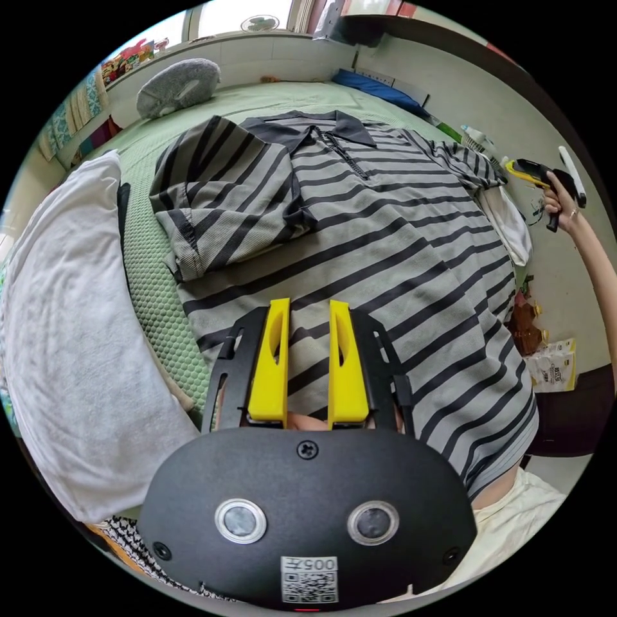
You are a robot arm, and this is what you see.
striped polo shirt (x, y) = <385, 256>
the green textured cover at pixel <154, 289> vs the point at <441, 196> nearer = The green textured cover at pixel <154, 289>.
